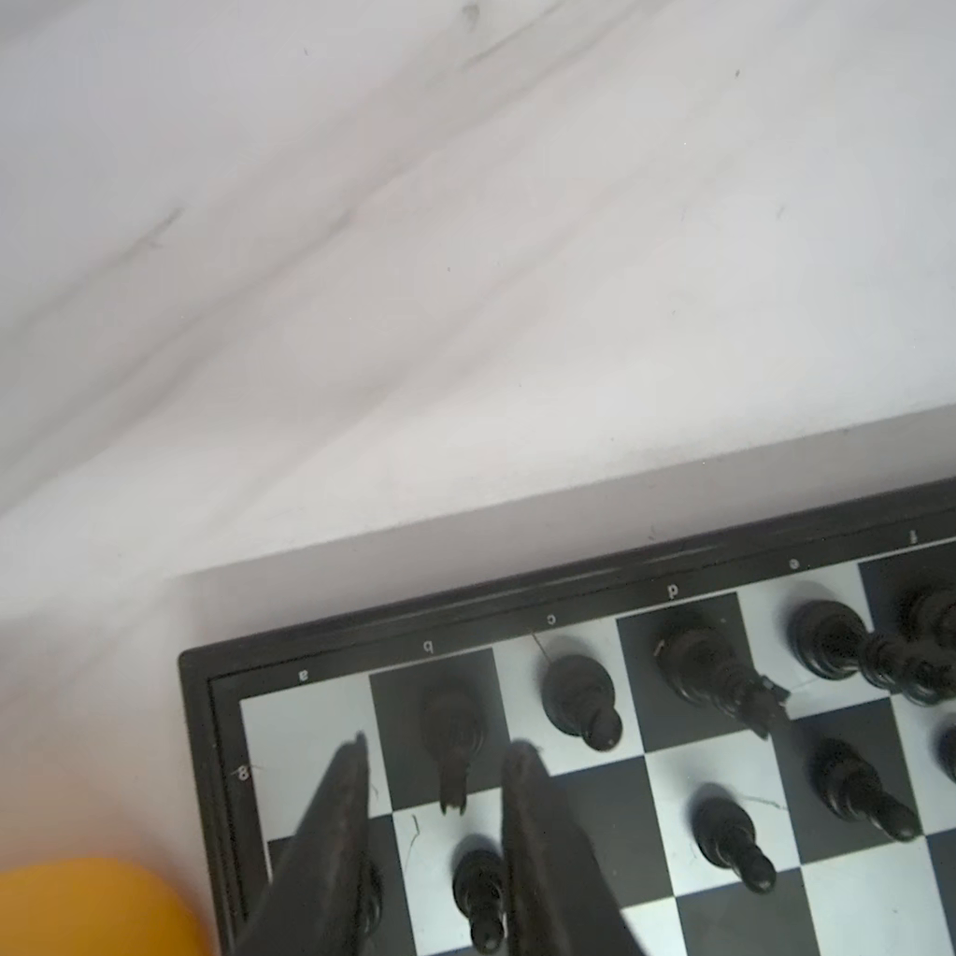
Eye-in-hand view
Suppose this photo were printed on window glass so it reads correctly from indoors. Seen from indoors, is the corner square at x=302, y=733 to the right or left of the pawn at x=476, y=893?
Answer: Left.
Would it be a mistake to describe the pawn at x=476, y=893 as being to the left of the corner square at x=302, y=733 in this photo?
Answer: Yes.
